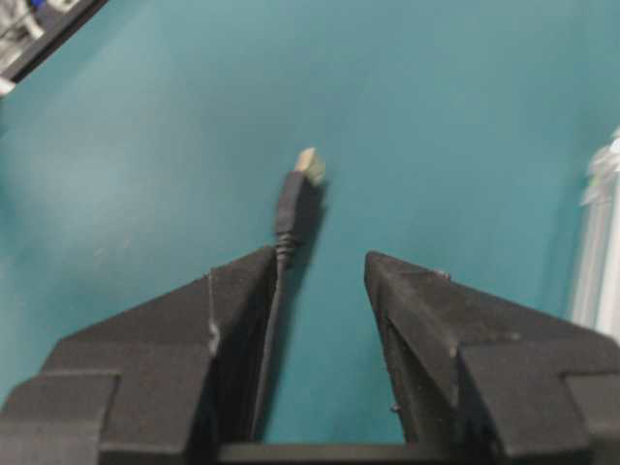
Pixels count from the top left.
> Does the surface at <492, 36> appear deeper in the image than the surface at <457, 187>? (yes/no)
yes
> For the log: distance between the surface at <57, 252> and the surface at <492, 36>? (Unit: cm) Reply in plain English.
The straight-line distance between the surface at <57, 252> and the surface at <492, 36> is 23.1cm.
> If I'm looking through this camera, how far away is the surface at <57, 252>? (Unit: cm) Reply in plain English.
The surface at <57, 252> lies at roughly 22.3cm from the camera.
> Is the surface at <56, 275> in front of the surface at <316, 176>, as seen from the camera? (yes/no)
yes
> The surface at <418, 221> and the surface at <78, 273>: distance? (Unit: cm) Reply in plain English.
The 3D distance between the surface at <418, 221> and the surface at <78, 273> comes to 13.0cm.
